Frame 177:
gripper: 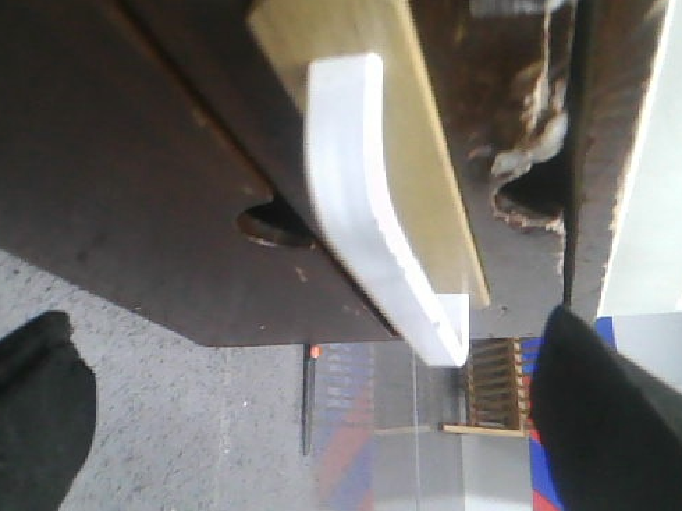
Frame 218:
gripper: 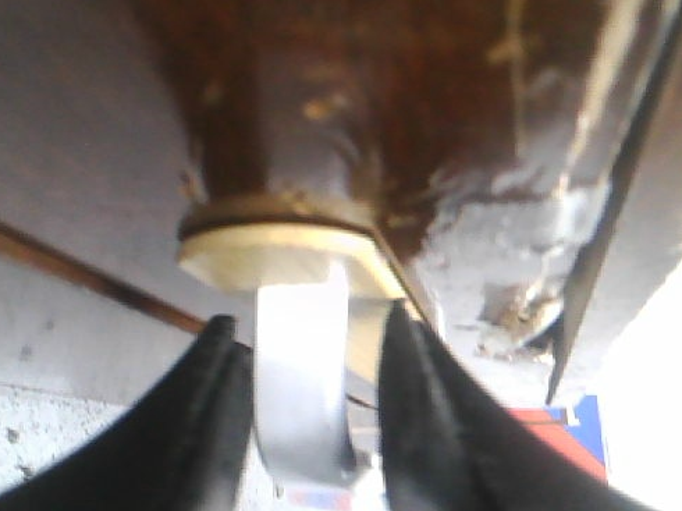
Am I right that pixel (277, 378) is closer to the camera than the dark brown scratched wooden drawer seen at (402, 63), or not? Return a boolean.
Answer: False
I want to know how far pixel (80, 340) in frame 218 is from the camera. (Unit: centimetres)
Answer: 15.6
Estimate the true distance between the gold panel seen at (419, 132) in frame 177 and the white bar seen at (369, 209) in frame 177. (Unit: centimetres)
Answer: 3.3
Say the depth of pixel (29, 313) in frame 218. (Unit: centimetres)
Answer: 13.5
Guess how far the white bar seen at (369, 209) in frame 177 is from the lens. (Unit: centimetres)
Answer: 13.0
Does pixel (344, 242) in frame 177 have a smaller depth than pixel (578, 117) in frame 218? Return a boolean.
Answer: False
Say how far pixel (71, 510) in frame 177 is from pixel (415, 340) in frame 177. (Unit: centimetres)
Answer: 16.5
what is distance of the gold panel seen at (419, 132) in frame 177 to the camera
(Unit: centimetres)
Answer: 15.4
